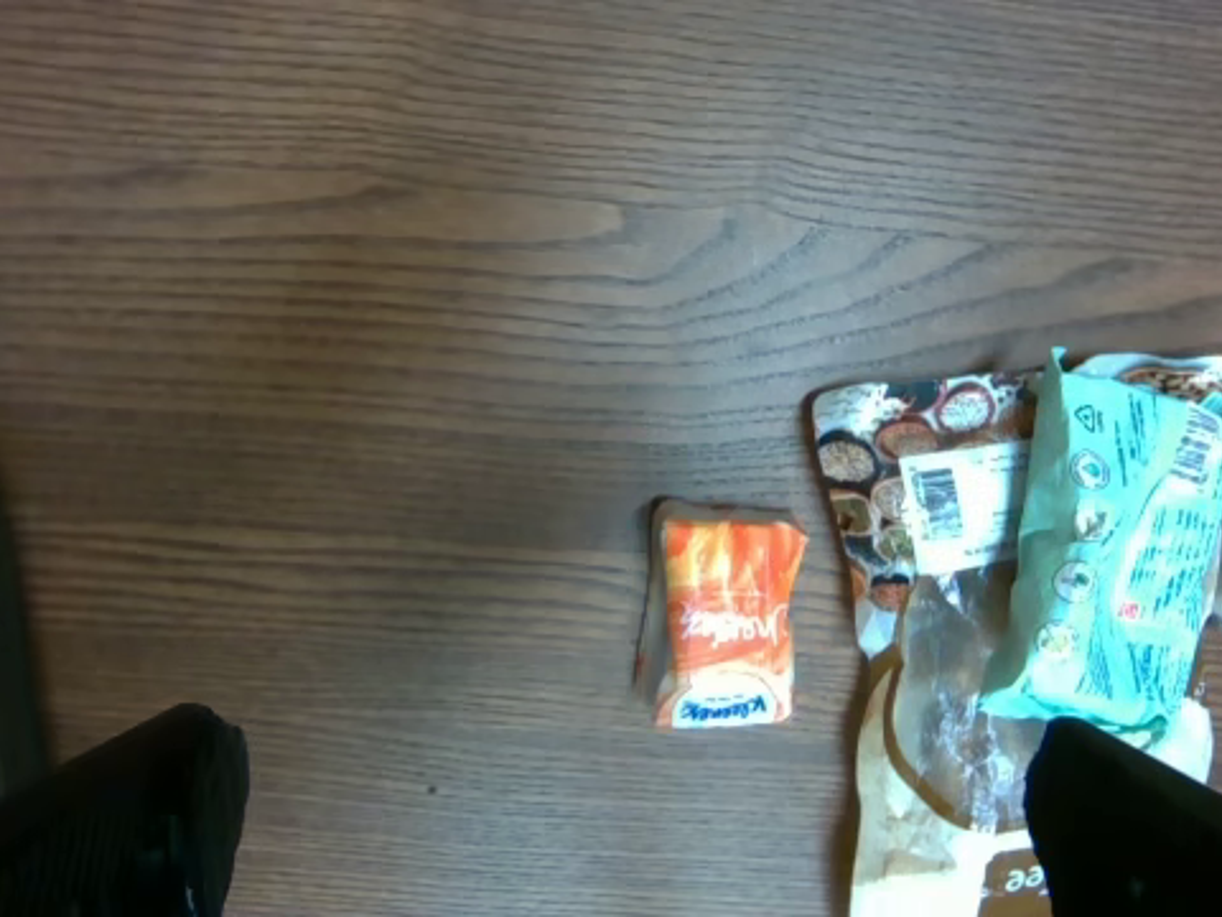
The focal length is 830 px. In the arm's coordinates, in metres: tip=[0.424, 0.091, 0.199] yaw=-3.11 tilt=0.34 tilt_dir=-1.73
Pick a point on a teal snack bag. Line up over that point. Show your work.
Teal snack bag: at (1139, 424)
Where the gripper would land: (589, 485)
Offset right in the image ≈ 0.175 m
Offset up in the image ≈ 0.026 m
Image right, in the arm's axes = (cos(yaw), sin(yaw)) = (cos(-3.11), sin(-3.11)) = (-1.000, -0.032)
Image up, in the arm's axes = (-sin(yaw), cos(yaw)) = (0.032, -1.000)
Move = offset right × image right + offset up × image up = 0.175 × (-1.000, -0.032) + 0.026 × (0.032, -1.000) = (-0.174, -0.032) m
Goal = tip + move = (0.424, 0.091) + (-0.174, -0.032) = (0.250, 0.059) m
Length of the move = √((-0.174)² + (-0.032)²) = 0.177 m
Lined up already (within 0.02 m)? 0.177 ≥ 0.02, so no
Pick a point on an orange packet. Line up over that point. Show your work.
Orange packet: at (714, 645)
Where the gripper would land: (589, 485)
Offset right in the image ≈ 0.041 m
Offset up in the image ≈ -0.048 m
Image right, in the arm's axes = (cos(yaw), sin(yaw)) = (cos(-3.11), sin(-3.11)) = (-1.000, -0.032)
Image up, in the arm's axes = (-sin(yaw), cos(yaw)) = (0.032, -1.000)
Move = offset right × image right + offset up × image up = 0.041 × (-1.000, -0.032) + (-0.048) × (0.032, -1.000) = (-0.043, 0.047) m
Goal = tip + move = (0.424, 0.091) + (-0.043, 0.047) = (0.381, 0.138) m
Length of the move = √((-0.043)² + 0.047²) = 0.064 m
Lined up already (within 0.02 m)? 0.064 ≥ 0.02, so no
